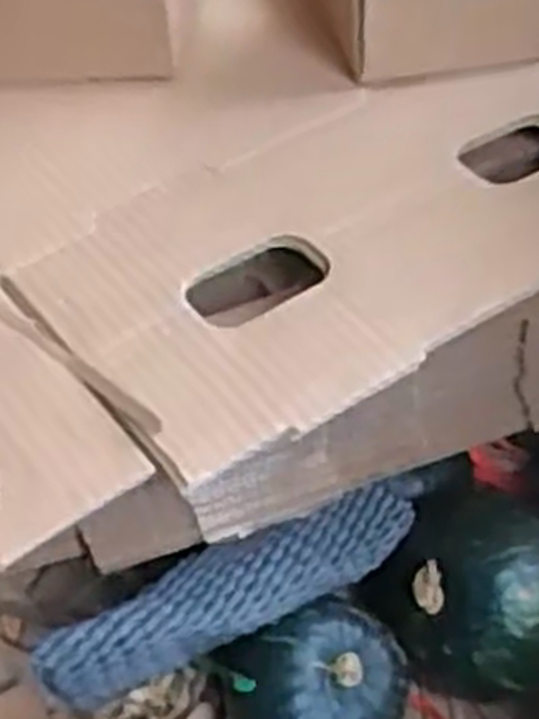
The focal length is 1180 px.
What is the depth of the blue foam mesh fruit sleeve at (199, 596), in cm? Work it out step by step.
Endpoints: (39, 683), (412, 501)
Physical span ≈ 15.9 cm
Span in pixels = √((412 − 39)² + (683 − 501)²) = 415 px
Distance = focal length × physical span / span in pixels = 1180 × 15.9 / 415 = 45.2 cm
